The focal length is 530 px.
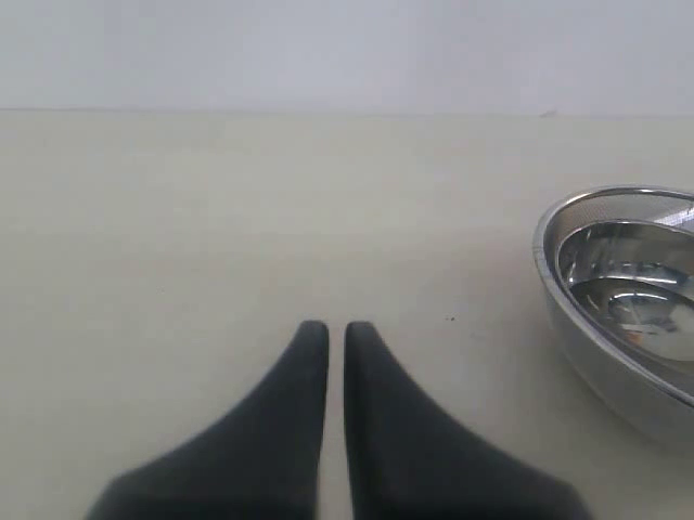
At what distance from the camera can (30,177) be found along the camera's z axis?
1.725 feet

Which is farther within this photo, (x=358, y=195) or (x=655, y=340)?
(x=358, y=195)

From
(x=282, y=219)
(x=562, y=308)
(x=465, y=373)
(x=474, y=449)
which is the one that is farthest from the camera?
(x=282, y=219)

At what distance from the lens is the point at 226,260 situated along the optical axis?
428 millimetres

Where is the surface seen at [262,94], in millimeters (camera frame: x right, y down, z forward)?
(-103, -178, 673)

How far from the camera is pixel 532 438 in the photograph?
11.94 inches

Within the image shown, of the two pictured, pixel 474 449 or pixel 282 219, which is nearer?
pixel 474 449

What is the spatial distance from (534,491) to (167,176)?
0.528 m

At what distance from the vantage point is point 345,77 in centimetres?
66.4

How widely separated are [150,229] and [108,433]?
7.98 inches

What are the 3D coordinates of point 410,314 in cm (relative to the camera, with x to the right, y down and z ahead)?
(4.7, 5.6, 38.1)

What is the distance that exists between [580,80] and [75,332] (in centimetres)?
63.0

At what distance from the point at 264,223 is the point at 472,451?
1.366 feet

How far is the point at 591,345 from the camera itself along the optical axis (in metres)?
0.257

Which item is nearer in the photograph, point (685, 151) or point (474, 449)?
point (474, 449)

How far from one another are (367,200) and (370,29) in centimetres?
23.8

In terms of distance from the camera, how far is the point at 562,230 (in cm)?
33.5

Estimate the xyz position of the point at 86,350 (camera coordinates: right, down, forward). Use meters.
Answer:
(-0.166, 0.073, 0.345)

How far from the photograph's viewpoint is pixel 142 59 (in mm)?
639

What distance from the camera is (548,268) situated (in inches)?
10.89

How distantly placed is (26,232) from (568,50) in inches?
24.23

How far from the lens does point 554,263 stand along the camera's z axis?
307mm

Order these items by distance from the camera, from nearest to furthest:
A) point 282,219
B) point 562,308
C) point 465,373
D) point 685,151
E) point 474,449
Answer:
point 474,449 → point 562,308 → point 465,373 → point 282,219 → point 685,151
